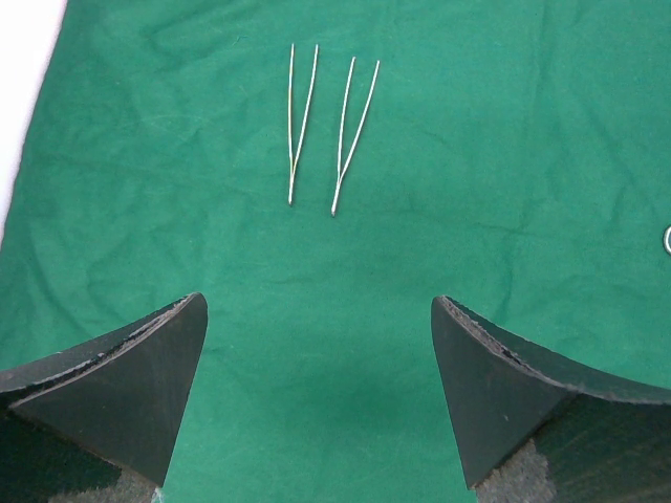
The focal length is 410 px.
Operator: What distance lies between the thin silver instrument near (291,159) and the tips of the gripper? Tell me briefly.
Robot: That's about 21.1 cm.
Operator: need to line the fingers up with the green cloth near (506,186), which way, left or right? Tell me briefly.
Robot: I'd say right.
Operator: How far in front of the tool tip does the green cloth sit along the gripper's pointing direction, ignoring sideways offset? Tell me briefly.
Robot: Something like 16.7 cm.
